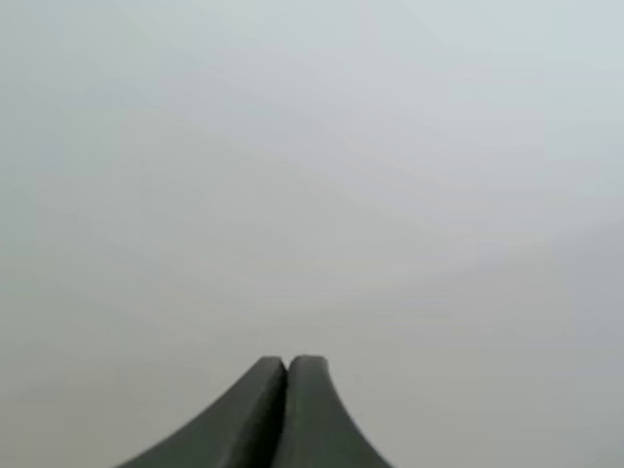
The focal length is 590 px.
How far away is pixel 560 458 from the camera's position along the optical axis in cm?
49.1

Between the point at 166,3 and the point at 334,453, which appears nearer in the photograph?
the point at 334,453

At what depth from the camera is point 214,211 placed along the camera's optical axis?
0.490 metres

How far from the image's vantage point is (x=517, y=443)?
1.610ft

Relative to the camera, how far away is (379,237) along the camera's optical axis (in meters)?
0.490

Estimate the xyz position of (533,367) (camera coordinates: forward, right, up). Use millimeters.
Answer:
(490, 191, -115)

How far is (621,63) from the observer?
0.488m

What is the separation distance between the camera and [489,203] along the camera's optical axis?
1.602 ft

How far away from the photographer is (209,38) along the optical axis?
49.0 cm

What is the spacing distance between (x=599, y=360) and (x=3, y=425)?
500 millimetres

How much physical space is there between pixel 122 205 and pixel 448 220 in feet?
0.890

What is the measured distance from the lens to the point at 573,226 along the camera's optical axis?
1.602 feet

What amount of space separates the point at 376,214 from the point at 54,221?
264 mm

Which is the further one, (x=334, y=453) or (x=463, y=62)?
(x=463, y=62)

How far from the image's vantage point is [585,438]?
49.1 centimetres

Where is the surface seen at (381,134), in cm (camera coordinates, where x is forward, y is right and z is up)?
(48.9, 5.9, 8.4)

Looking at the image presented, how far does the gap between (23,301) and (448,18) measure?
16.74 inches

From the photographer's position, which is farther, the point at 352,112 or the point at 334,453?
the point at 352,112

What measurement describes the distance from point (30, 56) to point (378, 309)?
354mm

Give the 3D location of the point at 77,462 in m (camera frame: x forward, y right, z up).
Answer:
(0.491, -0.190, -0.186)

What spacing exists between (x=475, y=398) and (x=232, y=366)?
0.681ft
